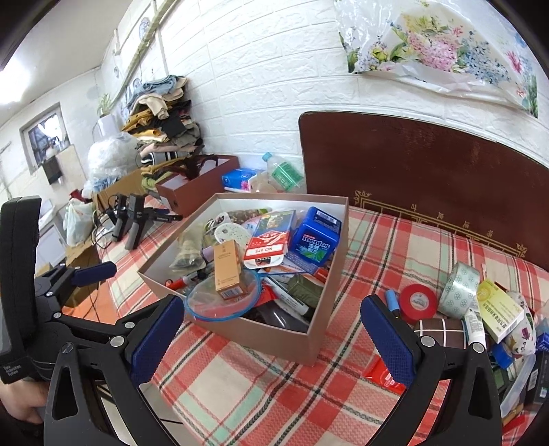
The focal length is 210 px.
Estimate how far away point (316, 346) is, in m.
0.24
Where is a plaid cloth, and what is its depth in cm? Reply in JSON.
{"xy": [231, 394], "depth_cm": 23.1}
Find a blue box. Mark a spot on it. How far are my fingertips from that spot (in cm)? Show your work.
Where the fingertips would meet: pixel (275, 292), depth ≈ 12.9 cm
Blue box: pixel (315, 239), depth ≈ 26.2 cm
Forward = object depth − fingertip depth = 26.2 − 12.9 = 13.3 cm
Right of the fingertips ≈ 5.2 cm
Down from the fingertips ≈ -3.1 cm
Total distance = √(forward² + right² + down²) = √(13.3² + 5.2² + (-3.1)²) = 14.6 cm
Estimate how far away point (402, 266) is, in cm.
34.6
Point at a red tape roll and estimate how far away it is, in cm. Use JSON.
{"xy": [418, 302], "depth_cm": 26.8}
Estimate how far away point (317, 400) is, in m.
0.21
